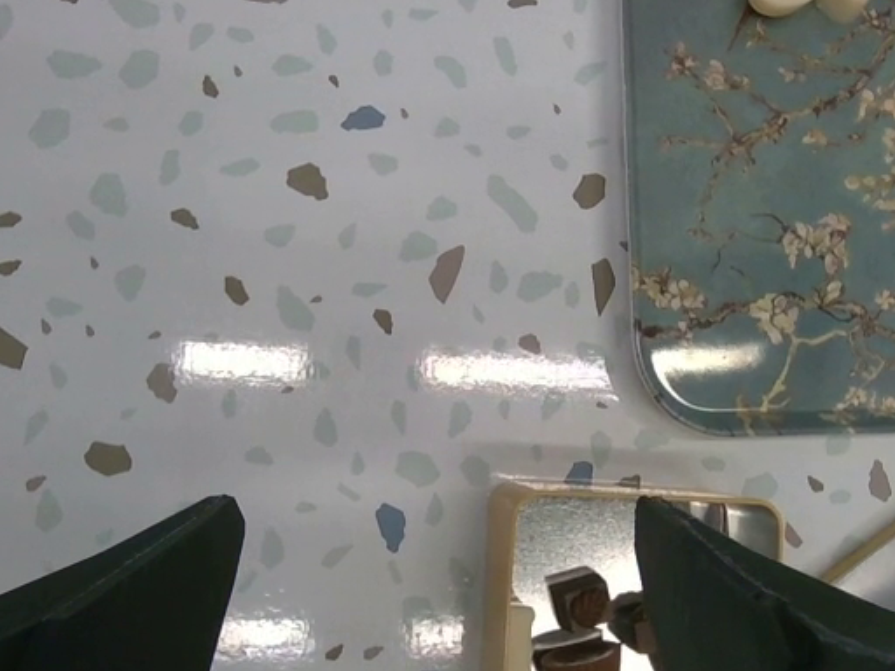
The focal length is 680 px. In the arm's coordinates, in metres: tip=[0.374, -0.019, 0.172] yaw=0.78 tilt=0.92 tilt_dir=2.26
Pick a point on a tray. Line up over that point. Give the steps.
Tray: pixel (824, 168)
Spot straight below the gripper: (406, 477)
Error right in the image: about 0.203 m
Error up in the image: about 0.152 m
Image right, in the arm's axes = (cos(yaw), sin(yaw)) = (cos(0.78), sin(0.78)) = (0.711, 0.703)
Image up, in the arm's axes = (-sin(yaw), cos(yaw)) = (-0.703, 0.711)
Move = error right * image right + error up * image up = 0.203 * (0.711, 0.703) + 0.152 * (-0.703, 0.711) = (0.037, 0.251) m
New position = tip + move = (0.374, -0.019) + (0.037, 0.251) = (0.411, 0.232) m
Distance to move = sqrt(0.037^2 + 0.251^2) = 0.254 m
Lined up to begin with (within 0.02 m)? 0.254 >= 0.02, so no
